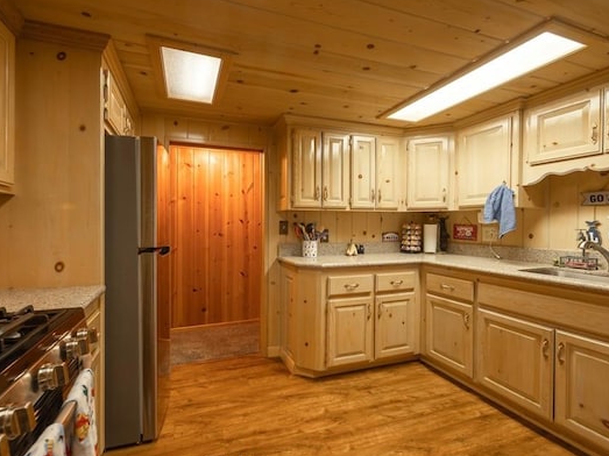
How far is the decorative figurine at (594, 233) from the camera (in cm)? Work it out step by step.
Endpoints: (592, 220), (594, 243)
Physical size ≈ 15.7 cm
Apparent size = √((594 − 592)² + (243 − 220)²) = 23 px
Focal length ≈ 310 px
Depth = focal length × physical size / apparent size = 310 × 15.7 / 23 = 211.6 cm
